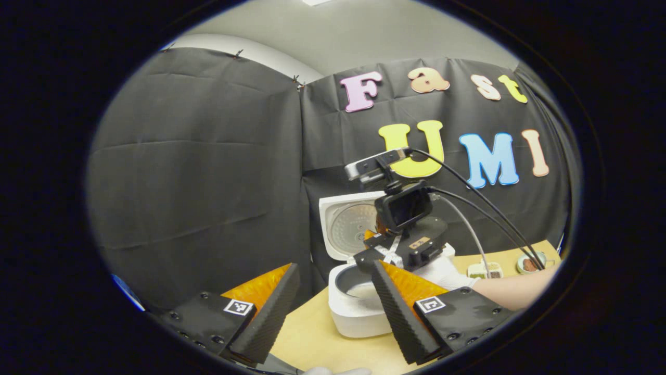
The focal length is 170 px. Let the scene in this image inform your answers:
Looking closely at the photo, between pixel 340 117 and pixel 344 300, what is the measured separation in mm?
1114

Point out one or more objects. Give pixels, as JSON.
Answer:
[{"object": "white rice cooker", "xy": [359, 307]}]

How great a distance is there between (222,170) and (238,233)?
1.142 ft

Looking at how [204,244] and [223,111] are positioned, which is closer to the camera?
[204,244]

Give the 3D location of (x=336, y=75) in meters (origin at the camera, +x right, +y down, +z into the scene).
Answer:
(0.030, -1.019, 1.026)

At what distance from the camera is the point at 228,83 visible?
0.604 metres

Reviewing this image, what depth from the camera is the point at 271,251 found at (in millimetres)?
825

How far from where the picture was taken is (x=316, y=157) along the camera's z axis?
1086 millimetres

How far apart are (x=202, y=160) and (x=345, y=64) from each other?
2.788 metres

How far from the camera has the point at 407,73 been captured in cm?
78.1

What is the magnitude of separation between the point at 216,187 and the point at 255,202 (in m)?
0.230

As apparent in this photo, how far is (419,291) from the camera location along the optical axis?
0.267 ft

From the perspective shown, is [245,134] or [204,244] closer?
[204,244]

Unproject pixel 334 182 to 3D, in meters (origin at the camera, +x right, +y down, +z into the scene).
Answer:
(0.007, -0.050, 1.045)

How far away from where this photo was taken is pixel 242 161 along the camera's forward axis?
73.5 centimetres

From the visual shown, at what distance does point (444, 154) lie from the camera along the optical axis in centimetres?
74.8

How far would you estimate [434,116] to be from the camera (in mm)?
751

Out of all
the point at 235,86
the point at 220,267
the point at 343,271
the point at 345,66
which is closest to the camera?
the point at 343,271
